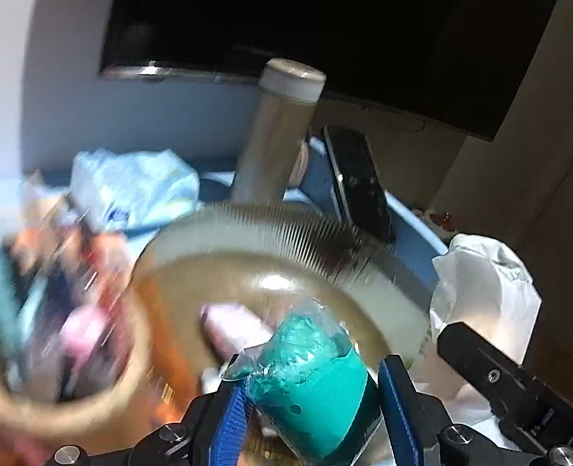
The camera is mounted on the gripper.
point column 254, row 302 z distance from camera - 14.0 inches.
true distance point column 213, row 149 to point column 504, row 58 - 27.2 inches.
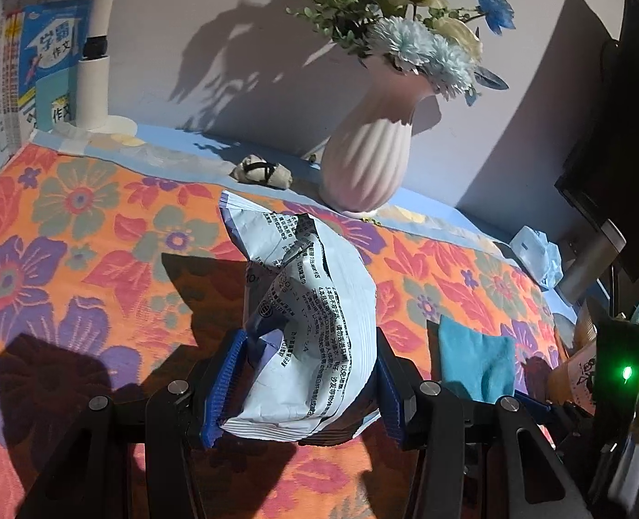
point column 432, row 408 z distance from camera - 2.6 inches.
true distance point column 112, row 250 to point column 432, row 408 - 8.3 inches.
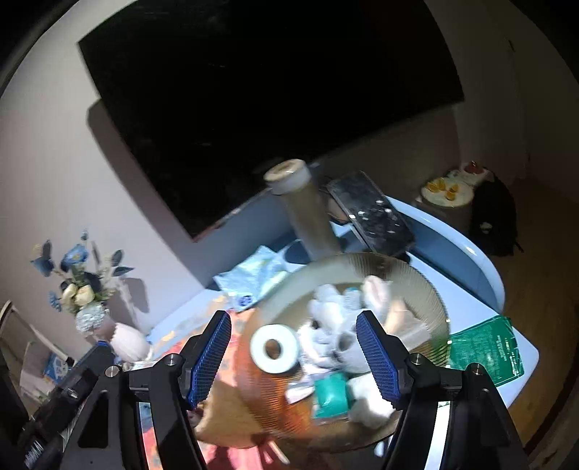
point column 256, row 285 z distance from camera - 16.6 inches.
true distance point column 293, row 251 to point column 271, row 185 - 7.9 inches.
